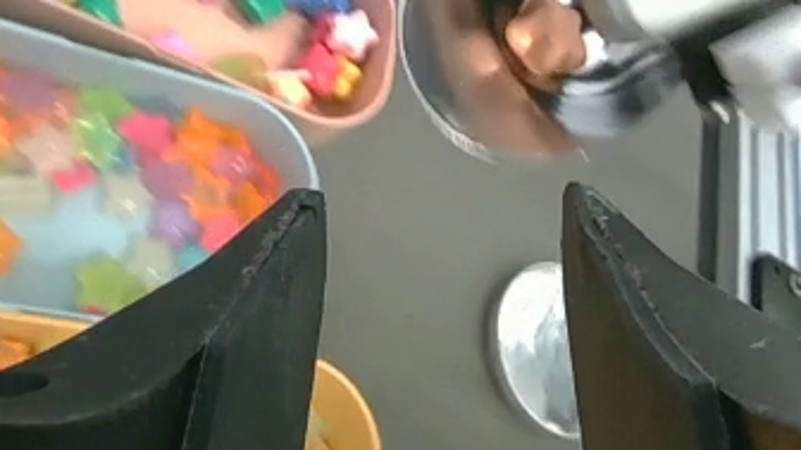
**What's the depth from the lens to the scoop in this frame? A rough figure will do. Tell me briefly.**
Depth: 21 cm.

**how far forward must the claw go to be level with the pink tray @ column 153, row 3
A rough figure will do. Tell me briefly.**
Around 21 cm forward.

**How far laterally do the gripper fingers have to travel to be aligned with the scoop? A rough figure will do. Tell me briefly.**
Approximately 2 cm to the right.

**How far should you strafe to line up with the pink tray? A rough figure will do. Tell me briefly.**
About 13 cm to the left, I think.

